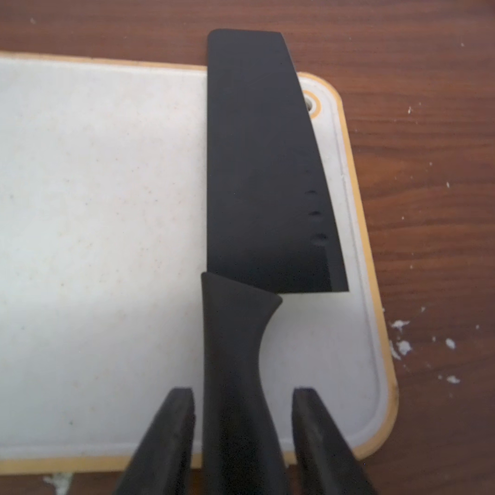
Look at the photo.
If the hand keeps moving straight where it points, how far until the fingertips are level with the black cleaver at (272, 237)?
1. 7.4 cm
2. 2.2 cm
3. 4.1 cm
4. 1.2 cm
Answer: 1
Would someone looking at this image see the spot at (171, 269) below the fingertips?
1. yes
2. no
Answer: 2
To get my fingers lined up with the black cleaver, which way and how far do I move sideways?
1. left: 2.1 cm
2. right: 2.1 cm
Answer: 2
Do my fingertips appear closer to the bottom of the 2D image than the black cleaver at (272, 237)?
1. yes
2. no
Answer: 1
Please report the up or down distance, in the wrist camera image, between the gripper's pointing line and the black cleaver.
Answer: up: 0.9 cm
